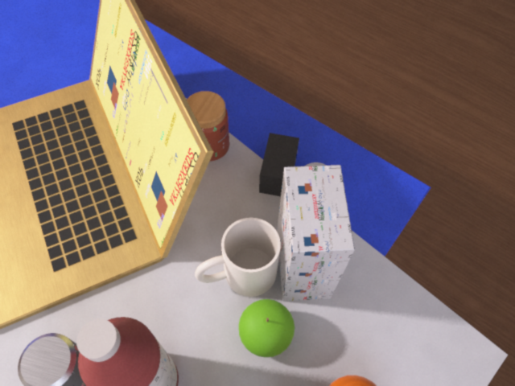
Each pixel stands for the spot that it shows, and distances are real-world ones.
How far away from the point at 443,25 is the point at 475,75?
29.7 centimetres

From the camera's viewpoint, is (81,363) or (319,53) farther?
(319,53)

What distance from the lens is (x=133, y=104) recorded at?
616mm

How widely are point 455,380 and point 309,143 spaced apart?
0.376m

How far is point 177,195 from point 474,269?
1261 millimetres

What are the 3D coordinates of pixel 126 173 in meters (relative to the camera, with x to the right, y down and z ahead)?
(-0.188, -0.028, 0.682)

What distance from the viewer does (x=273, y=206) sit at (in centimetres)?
67.3

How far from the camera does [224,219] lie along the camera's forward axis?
2.171ft

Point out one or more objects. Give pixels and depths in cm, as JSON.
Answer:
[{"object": "bottle", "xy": [123, 355], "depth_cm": 38.7}, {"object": "mug", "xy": [247, 253], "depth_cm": 63.2}]

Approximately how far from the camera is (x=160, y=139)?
0.560 meters

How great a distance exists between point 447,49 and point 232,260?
173.6 centimetres

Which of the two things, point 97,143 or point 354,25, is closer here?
point 97,143

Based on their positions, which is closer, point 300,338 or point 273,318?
point 273,318

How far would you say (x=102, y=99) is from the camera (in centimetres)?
72.6

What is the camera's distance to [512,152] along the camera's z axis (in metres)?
1.732

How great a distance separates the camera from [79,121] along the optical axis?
2.384ft

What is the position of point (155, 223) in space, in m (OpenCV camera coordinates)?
(-0.132, 0.039, 0.616)

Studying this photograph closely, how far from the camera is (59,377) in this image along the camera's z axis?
1.413 ft
